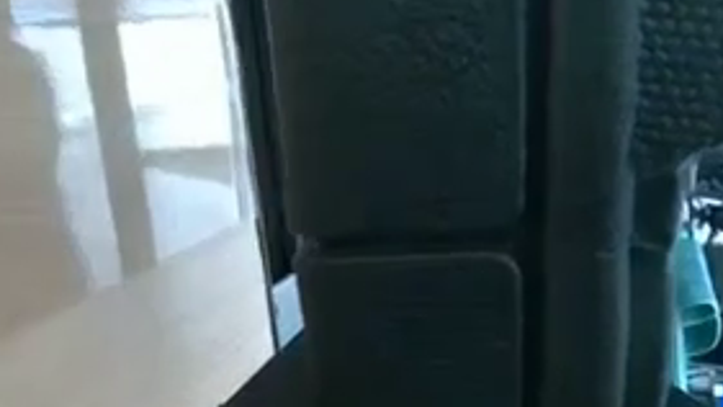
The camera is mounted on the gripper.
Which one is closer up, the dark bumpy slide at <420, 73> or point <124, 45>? the dark bumpy slide at <420, 73>
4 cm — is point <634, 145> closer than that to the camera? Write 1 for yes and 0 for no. 0
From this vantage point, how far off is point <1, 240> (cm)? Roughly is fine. 11 cm
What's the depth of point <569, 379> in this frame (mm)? 66 mm
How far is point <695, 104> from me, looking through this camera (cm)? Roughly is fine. 6 cm
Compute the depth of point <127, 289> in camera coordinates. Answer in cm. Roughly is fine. 14 cm
